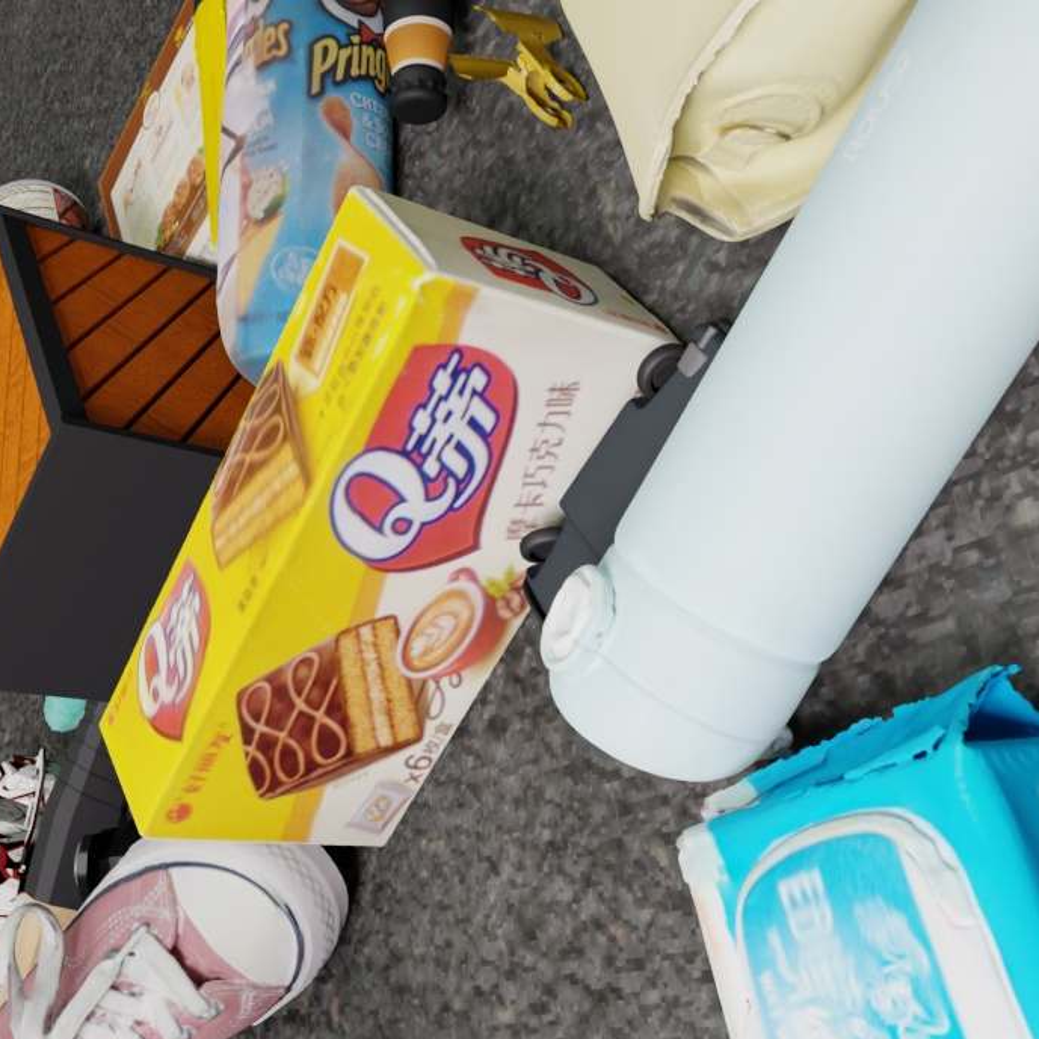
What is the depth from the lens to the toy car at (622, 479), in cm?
42.6
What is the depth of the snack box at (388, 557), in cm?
48.4
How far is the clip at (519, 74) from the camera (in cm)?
51.5
